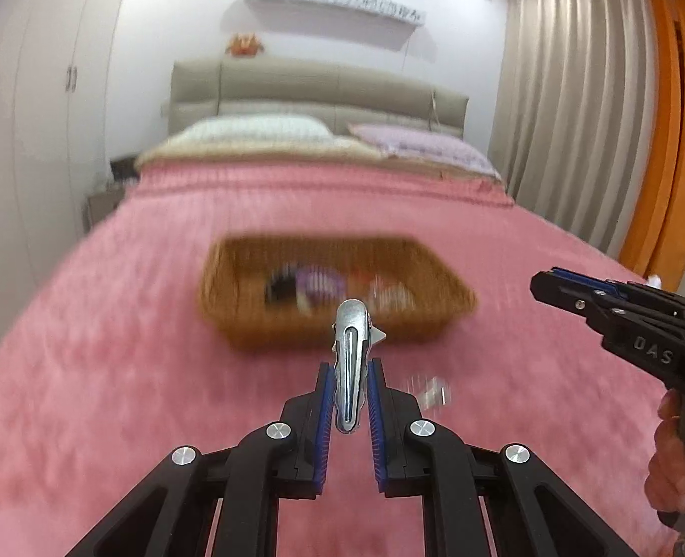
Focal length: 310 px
The pink bedspread at (x=101, y=363) lies at roughly 9 inches from the camera.
In this image, the depth of the spot at pixel (x=154, y=155) is roughly 38 inches.
The distance of the pink bedspread at (x=101, y=363) from the spot at pixel (x=154, y=155) is about 40 inches.
The spot at pixel (x=375, y=43) sits 63 inches from the camera.
A string stretched from the spot at pixel (x=490, y=333) to the spot at pixel (x=469, y=252) would measure 11 inches.
In this photo, of the spot at pixel (x=490, y=333) and the spot at pixel (x=343, y=211), the more distant one is the spot at pixel (x=343, y=211).
